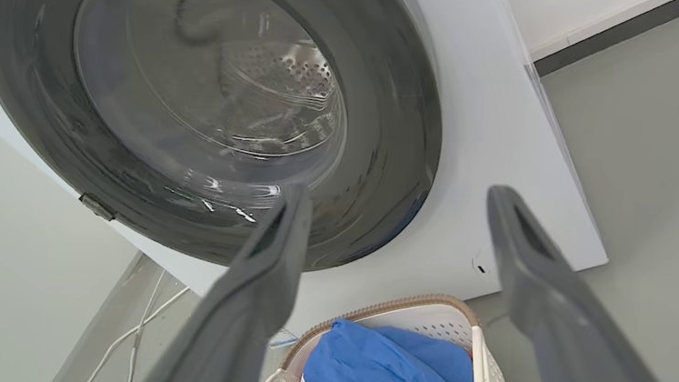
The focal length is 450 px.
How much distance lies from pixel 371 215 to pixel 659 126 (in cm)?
58.7

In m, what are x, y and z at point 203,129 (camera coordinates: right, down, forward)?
(-0.176, -0.081, 0.604)

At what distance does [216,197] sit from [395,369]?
0.323 meters

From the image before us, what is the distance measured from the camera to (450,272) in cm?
64.7

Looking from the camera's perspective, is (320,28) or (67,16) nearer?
(320,28)

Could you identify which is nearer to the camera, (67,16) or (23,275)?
(67,16)

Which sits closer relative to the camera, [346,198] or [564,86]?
[346,198]

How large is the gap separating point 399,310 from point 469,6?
0.393 m

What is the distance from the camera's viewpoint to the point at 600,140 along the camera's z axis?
791 mm

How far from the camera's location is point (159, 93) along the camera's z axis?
572 mm

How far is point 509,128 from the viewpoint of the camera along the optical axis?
47.0 centimetres

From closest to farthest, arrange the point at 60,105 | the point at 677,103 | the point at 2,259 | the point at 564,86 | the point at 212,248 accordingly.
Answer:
the point at 60,105 < the point at 212,248 < the point at 677,103 < the point at 564,86 < the point at 2,259

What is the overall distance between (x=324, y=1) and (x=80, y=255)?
131.6 centimetres

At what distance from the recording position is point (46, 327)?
1286 millimetres

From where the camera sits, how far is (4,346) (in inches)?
47.08

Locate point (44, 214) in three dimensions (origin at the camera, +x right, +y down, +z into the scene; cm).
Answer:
(-82.2, 6.3, 134.5)

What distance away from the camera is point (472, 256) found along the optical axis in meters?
0.618

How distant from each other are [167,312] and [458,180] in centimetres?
105.6

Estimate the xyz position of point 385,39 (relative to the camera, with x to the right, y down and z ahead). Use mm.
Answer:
(38, -126, 367)

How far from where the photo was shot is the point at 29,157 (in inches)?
24.76

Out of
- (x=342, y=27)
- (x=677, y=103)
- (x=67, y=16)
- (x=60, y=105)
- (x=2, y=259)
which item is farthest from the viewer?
(x=2, y=259)

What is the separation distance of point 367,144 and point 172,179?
0.971 ft

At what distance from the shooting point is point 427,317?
59.7 cm
